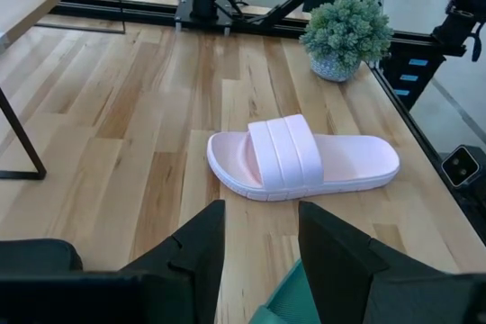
(1) Where along the depth axis is the wide strap seen at (288, 158), counting from the camera, in inches? Leave out the unit.
Solution: 13.1
(2) For a two-finger grasp, how wide is the wide strap seen at (288, 158), in inches? Leave out the unit.
Solution: 2.7
